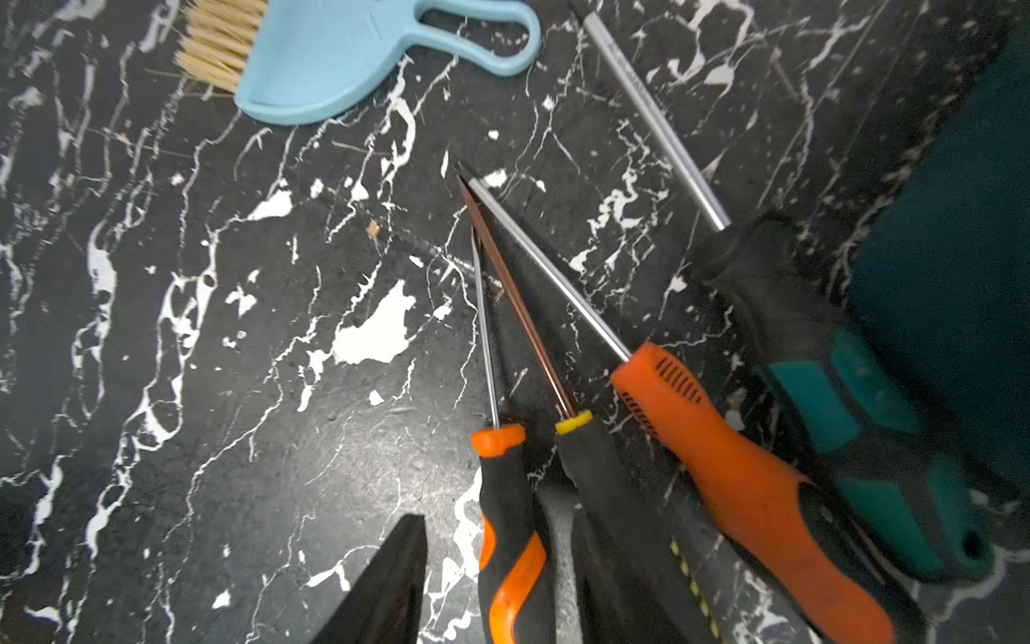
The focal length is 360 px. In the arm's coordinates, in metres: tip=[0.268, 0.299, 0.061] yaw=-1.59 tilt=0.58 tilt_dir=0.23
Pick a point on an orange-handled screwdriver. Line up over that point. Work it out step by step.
Orange-handled screwdriver: pixel (767, 506)
Going straight down, the gripper lands at: (514, 495)
Offset right in the picture ≈ 0.073 m
Offset up in the picture ≈ 0.004 m
Picture right, in the arm's axes = (cos(yaw), sin(yaw)) = (cos(-1.59), sin(-1.59)) = (-0.019, -1.000)
Picture up, in the arm's axes = (-sin(yaw), cos(yaw)) = (1.000, -0.019)
Move = offset right × picture right + offset up × picture up = 0.073 × (-0.019, -1.000) + 0.004 × (1.000, -0.019) = (0.003, -0.073) m
Goal = tip + move = (0.268, 0.299) + (0.003, -0.073) = (0.271, 0.226) m
Distance to move = √(0.003² + (-0.073)²) = 0.073 m
Lined up already (within 0.02 m)? 0.073 ≥ 0.02, so no
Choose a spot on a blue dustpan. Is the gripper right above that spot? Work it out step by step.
Blue dustpan: pixel (327, 50)
Going straight down, the gripper lands at: (514, 495)
Offset right in the picture ≈ -0.086 m
Offset up in the picture ≈ 0.170 m
Picture right, in the arm's axes = (cos(yaw), sin(yaw)) = (cos(-1.59), sin(-1.59)) = (-0.019, -1.000)
Picture up, in the arm's axes = (-sin(yaw), cos(yaw)) = (1.000, -0.019)
Move = offset right × picture right + offset up × picture up = -0.086 × (-0.019, -1.000) + 0.170 × (1.000, -0.019) = (0.172, 0.083) m
Goal = tip + move = (0.268, 0.299) + (0.172, 0.083) = (0.440, 0.382) m
Distance to move = √(0.172² + 0.083²) = 0.191 m
Lined up (within 0.02 m)? 0.191 ≥ 0.02, so no
